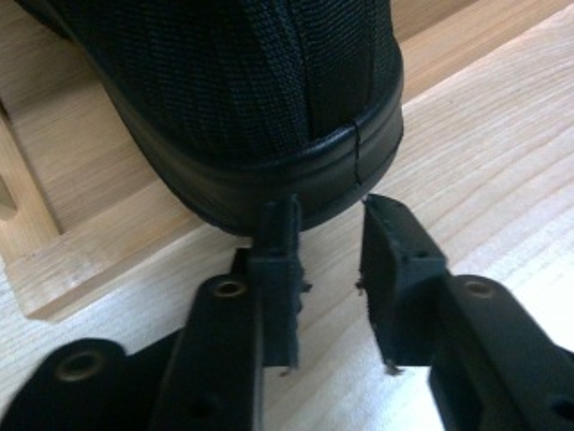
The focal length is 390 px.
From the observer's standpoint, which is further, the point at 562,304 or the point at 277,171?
the point at 562,304

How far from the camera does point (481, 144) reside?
0.16m

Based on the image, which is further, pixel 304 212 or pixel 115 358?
pixel 304 212

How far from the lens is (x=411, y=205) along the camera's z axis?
0.490ft

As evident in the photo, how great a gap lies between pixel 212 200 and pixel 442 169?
0.314 ft

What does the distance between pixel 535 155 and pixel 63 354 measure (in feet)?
0.57

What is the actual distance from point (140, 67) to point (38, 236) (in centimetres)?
8.2

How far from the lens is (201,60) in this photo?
0.08 meters

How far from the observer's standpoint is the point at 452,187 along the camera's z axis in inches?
5.98

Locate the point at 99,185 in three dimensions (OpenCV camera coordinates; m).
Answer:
(-0.070, -0.011, 0.147)

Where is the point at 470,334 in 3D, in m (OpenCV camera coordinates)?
(0.030, 0.019, 0.062)

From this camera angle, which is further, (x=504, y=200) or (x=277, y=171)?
(x=504, y=200)

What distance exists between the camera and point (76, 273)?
13.2cm

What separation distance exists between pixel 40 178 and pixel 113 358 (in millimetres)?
115

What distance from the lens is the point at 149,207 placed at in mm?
139

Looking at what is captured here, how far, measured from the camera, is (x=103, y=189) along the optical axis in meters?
0.15

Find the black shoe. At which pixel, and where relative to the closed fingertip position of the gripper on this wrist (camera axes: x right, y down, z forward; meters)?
(257, 92), offset (-0.018, -0.033, -0.032)

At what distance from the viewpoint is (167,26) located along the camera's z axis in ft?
0.25
